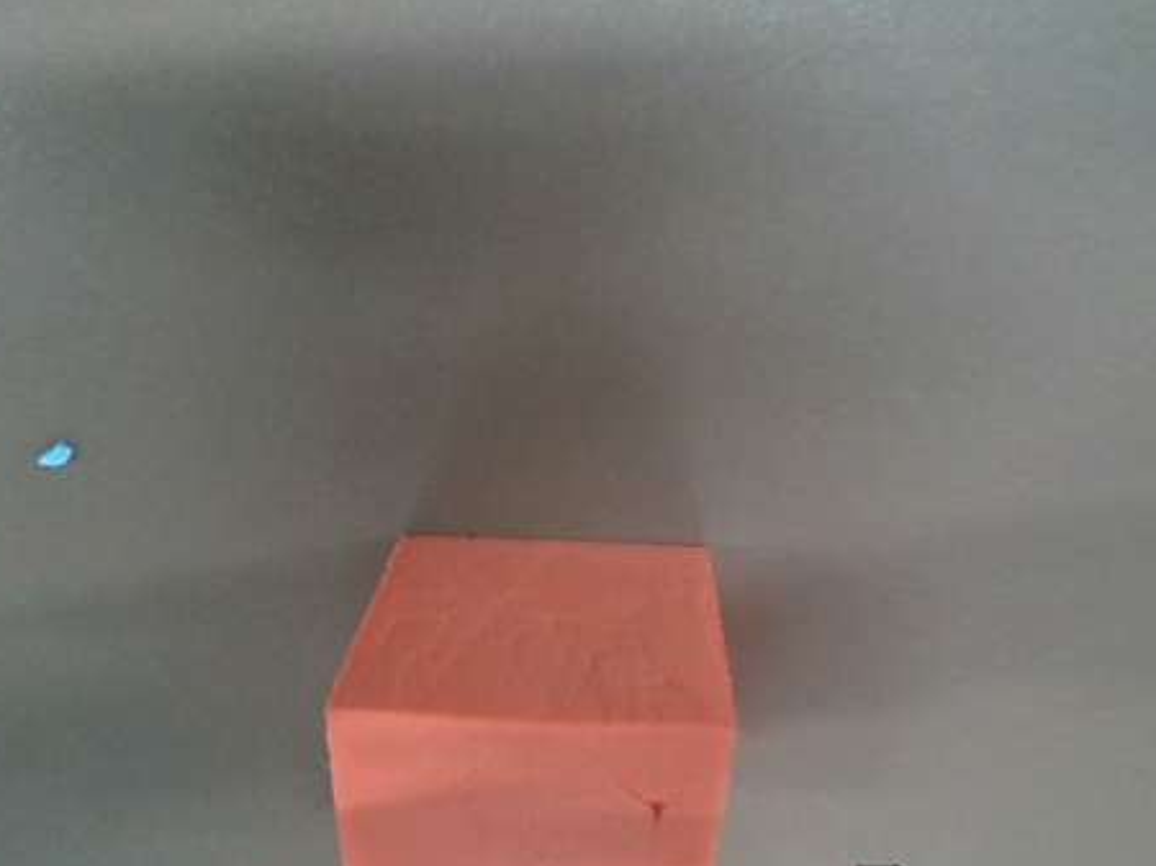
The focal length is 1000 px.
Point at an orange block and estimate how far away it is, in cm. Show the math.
Location: (533, 713)
Opposite edges: (333, 760), (728, 776)
Size in the image = sqrt((728 - 333)**2 + (776 - 760)**2) = 395 px
Actual size ~ 6.1 cm
Depth = focal length * actual size / size in the image = 1000 * 6.1 / 395 = 15.4 cm
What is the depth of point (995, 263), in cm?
17.9
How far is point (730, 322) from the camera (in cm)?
18.4
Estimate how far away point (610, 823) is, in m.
0.16
